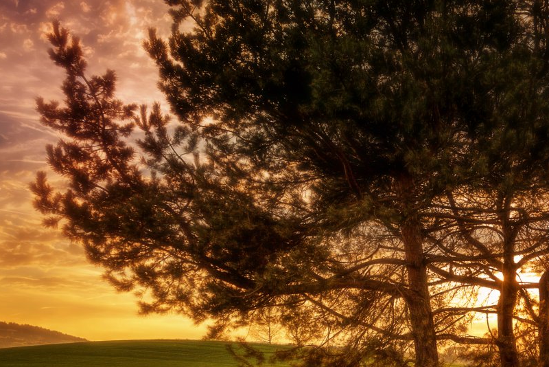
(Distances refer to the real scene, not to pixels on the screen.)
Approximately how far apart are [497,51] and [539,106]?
1563 millimetres

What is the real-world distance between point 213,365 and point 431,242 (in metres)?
55.3

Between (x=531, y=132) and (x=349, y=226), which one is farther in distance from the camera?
(x=349, y=226)

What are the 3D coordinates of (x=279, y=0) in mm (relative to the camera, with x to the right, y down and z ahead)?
(238, -2639, 8409)

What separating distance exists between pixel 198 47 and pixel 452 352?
6.59 meters

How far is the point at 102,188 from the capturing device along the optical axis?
350 inches

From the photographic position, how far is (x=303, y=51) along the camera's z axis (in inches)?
294

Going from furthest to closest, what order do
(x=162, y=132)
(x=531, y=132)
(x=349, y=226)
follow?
(x=162, y=132) > (x=349, y=226) > (x=531, y=132)

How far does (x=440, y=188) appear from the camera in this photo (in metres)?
6.87

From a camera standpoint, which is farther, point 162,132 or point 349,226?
point 162,132

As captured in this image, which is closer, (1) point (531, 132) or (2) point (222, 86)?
(1) point (531, 132)

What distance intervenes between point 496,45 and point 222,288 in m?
5.88

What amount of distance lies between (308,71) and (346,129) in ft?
3.01

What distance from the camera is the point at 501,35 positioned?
8176mm

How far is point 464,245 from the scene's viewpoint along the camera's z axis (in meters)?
9.29

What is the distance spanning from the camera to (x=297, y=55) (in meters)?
7.69

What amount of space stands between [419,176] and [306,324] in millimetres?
3299

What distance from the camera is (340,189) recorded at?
8772 mm

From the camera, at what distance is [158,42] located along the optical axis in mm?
9321

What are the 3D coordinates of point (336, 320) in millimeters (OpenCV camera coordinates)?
(1053, 2302, 8383)

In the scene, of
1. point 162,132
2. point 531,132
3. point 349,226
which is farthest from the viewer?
point 162,132

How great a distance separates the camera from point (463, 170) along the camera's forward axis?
6.26 metres

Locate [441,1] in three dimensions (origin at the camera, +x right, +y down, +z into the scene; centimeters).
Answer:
(246, -261, 748)
